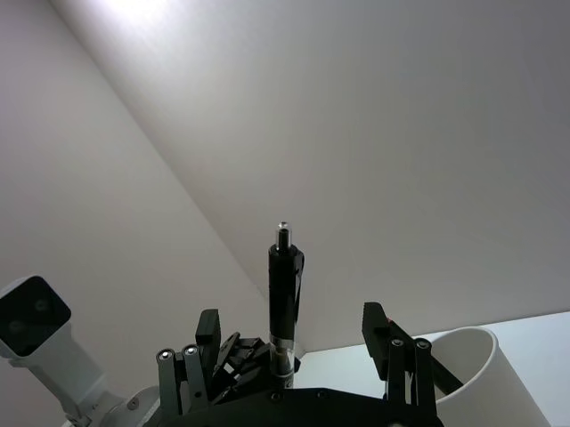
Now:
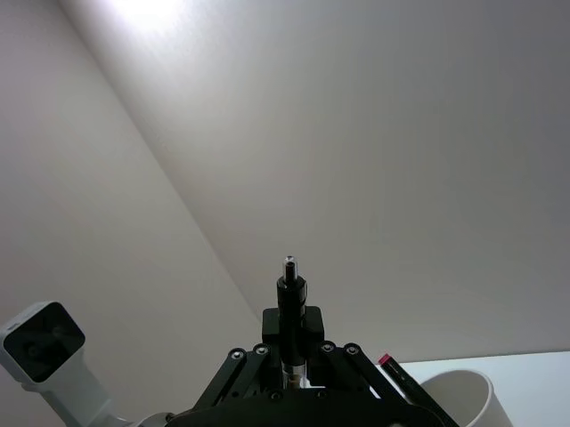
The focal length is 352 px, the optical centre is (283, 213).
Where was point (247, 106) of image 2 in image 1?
[237, 82]
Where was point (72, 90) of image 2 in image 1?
[65, 84]
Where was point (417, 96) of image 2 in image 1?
[407, 50]
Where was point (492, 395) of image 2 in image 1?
[497, 348]
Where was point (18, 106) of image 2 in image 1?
[12, 104]
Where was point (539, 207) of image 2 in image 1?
[543, 156]
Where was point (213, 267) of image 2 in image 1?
[219, 253]
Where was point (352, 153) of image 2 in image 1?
[346, 120]
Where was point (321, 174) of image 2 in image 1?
[317, 146]
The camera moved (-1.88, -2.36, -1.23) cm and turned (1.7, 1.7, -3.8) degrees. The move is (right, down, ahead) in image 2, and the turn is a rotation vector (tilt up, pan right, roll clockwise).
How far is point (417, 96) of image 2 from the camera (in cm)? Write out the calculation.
Same point in image 1: (407, 50)
Lens distortion: small
Without the rotation = (407, 50) rotated by (-1.7, -1.7, 3.8) degrees = (404, 72)
Disparity in y = 72 − 96 = -24 px
Pixels from centre = 72 − 213 = -141 px
Depth = (focal length × move down − pixels from centre × move ahead) ÷ disparity = (352 × (-2.36) − (-141) × (-1.23)) ÷ (-24) = (-830.72 − 173.43) ÷ (-24) = -1004.15 ÷ (-24) = 41.8 cm
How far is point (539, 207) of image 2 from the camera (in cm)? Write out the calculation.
Same point in image 1: (543, 156)
Lens distortion: small
Without the rotation = (543, 156) rotated by (-1.7, -1.7, 3.8) degrees = (529, 184)
Disparity in y = 184 − 207 = -23 px
Pixels from centre = 184 − 213 = -29 px
Depth = (focal length × move down − pixels from centre × move ahead) ÷ disparity = (352 × (-2.36) − (-29) × (-1.23)) ÷ (-23) = (-830.72 − 35.67) ÷ (-23) = -866.39 ÷ (-23) = 37.7 cm
